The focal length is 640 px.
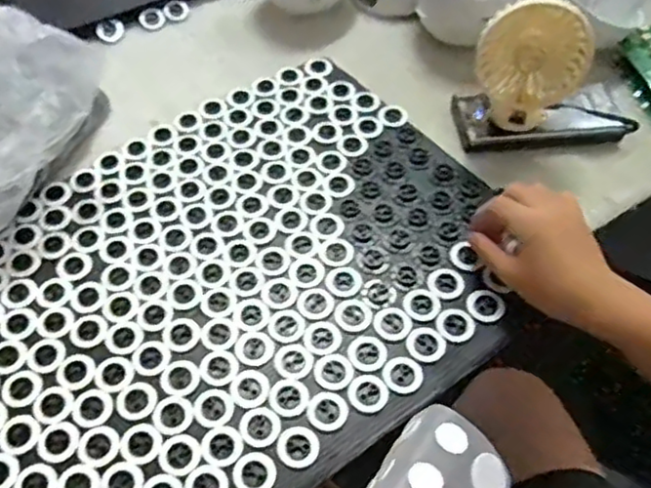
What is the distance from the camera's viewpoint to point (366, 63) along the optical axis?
715mm

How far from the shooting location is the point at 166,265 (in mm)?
520

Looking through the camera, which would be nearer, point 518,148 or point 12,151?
point 12,151

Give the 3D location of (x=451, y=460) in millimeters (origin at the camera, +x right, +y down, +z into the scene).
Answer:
(65, 114, 335)

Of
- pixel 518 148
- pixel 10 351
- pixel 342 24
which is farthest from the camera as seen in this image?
pixel 342 24

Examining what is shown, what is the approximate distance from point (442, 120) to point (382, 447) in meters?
0.343

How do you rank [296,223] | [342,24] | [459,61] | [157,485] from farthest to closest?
[342,24]
[459,61]
[296,223]
[157,485]

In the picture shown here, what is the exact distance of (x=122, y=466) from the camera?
41.4cm

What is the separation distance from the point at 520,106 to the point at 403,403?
0.984ft

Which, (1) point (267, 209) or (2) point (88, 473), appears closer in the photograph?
(2) point (88, 473)

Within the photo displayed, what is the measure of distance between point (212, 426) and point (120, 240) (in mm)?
190

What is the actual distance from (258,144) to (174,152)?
7.9cm

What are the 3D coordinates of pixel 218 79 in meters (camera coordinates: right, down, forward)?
(-0.113, -0.169, 0.677)

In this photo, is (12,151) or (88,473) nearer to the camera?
(88,473)

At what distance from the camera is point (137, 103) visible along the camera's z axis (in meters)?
0.651

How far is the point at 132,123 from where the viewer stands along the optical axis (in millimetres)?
633

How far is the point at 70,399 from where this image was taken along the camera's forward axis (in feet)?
1.456

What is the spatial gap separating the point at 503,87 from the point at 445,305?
0.695 ft

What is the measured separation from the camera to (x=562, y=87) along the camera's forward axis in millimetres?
587

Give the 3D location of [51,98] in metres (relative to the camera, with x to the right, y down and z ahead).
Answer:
(-0.232, -0.122, 0.538)

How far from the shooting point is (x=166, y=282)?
0.509 meters

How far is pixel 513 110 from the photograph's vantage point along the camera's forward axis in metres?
0.581
